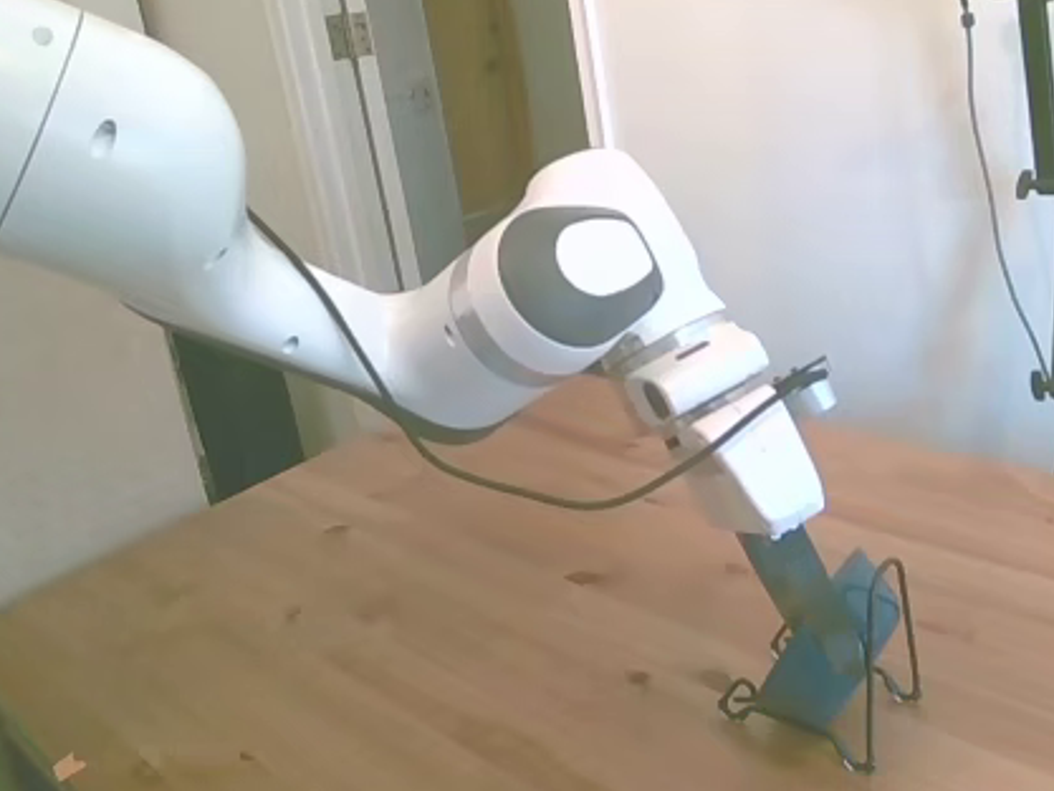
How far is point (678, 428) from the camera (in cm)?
57.2
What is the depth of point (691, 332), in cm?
59.2
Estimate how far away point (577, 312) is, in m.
0.523
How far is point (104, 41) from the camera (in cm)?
40.4
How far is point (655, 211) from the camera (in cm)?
61.7
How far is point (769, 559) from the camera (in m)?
0.635
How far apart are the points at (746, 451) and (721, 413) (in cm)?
2.5
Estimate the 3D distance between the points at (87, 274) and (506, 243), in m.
0.194
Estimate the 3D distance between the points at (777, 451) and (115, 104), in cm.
34.9
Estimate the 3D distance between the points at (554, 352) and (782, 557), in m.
0.176
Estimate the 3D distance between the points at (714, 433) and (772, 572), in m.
0.156
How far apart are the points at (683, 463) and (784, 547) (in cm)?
13.8
